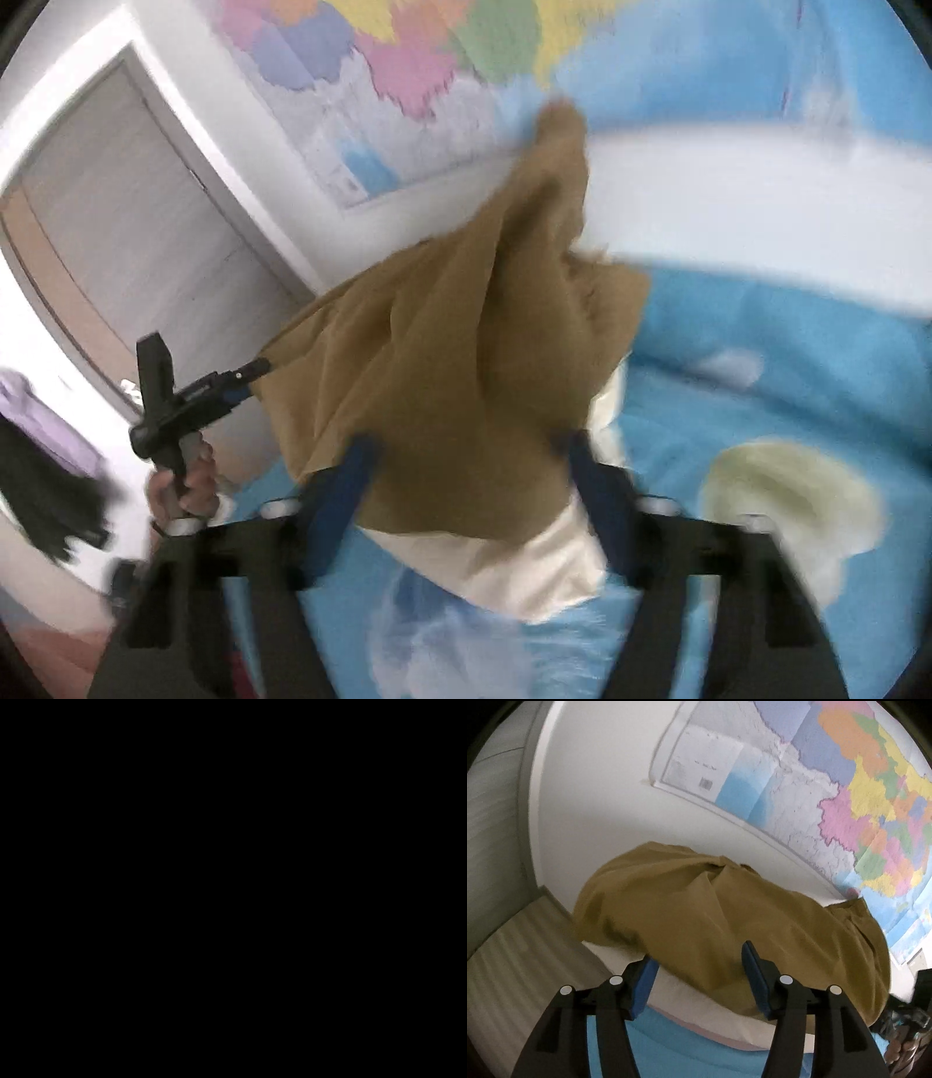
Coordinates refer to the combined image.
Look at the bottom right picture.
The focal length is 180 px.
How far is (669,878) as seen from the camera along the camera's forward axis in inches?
7.35

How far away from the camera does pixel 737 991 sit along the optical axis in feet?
0.405

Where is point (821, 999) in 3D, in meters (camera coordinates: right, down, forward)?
(0.059, 0.049, 0.062)

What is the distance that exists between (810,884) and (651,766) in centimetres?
42.5

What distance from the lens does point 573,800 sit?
0.406 m

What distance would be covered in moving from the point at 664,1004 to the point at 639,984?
98 millimetres

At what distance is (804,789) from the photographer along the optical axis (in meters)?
0.234

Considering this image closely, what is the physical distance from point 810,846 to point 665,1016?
360 millimetres

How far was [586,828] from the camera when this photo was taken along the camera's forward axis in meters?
0.445

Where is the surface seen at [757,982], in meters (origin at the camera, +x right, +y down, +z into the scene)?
(0.030, 0.044, 0.083)

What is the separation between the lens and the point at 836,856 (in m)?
0.269

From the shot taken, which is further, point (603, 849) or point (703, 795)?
point (603, 849)

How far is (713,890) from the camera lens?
199 millimetres

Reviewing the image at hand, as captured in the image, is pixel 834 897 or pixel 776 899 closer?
pixel 776 899

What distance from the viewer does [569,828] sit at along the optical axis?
0.471 metres

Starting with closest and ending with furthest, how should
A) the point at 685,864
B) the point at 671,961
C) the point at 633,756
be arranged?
the point at 671,961 < the point at 685,864 < the point at 633,756

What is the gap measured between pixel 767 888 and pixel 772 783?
19.6 cm

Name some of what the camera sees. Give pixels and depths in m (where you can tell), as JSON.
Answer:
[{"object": "mustard-brown garment", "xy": [699, 909], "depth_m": 0.157}, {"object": "wall map", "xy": [859, 796]}]
